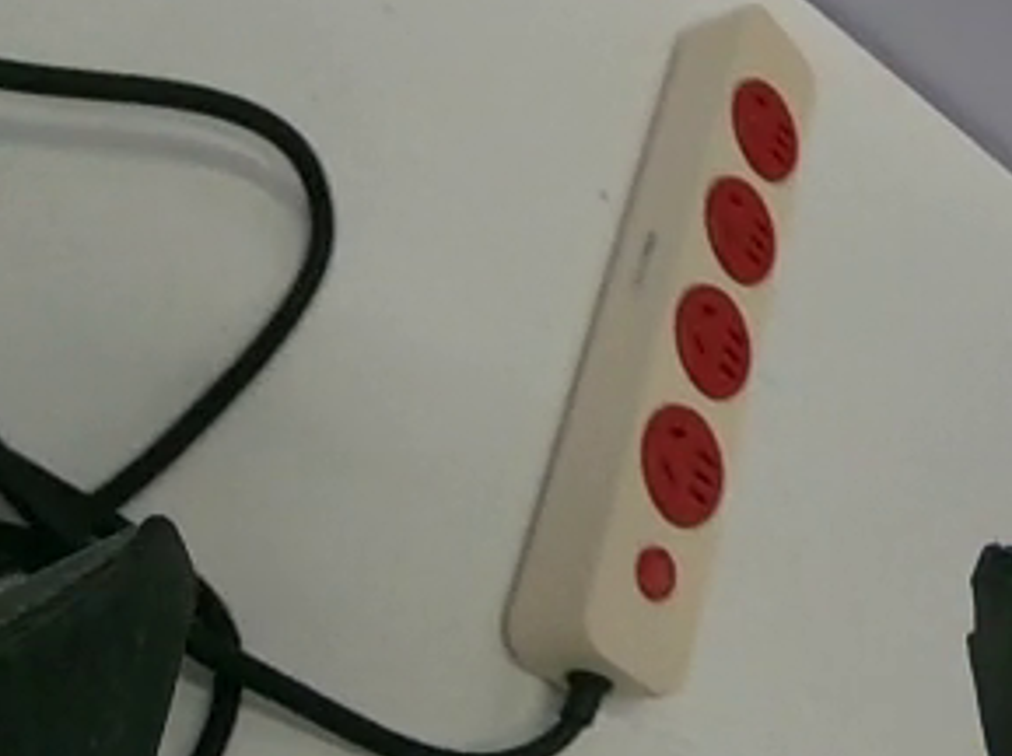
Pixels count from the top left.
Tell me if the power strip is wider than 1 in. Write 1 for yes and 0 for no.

1

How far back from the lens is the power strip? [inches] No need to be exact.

Roughly 15 in.

